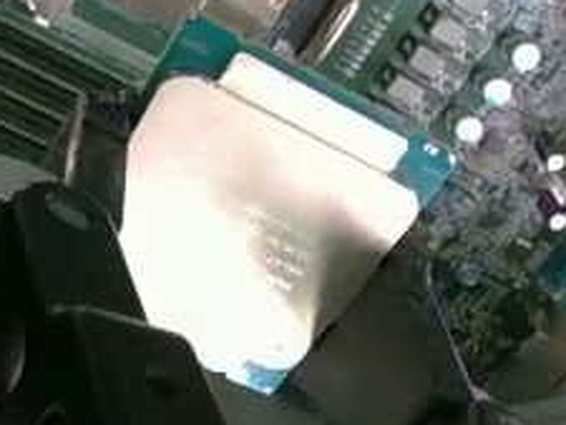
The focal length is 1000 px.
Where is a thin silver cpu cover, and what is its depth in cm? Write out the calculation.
Position in the image: (270, 204)
Edge pixels: (129, 156), (363, 284)
Size in pixels = √((363 - 129)² + (284 - 156)²) = 267 px
Actual size ≈ 4.2 cm
Distance = focal length × actual size / size in pixels = 1000 × 4.2 / 267 = 15.7 cm
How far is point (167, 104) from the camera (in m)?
0.136
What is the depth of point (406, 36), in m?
0.285
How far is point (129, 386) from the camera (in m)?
0.085
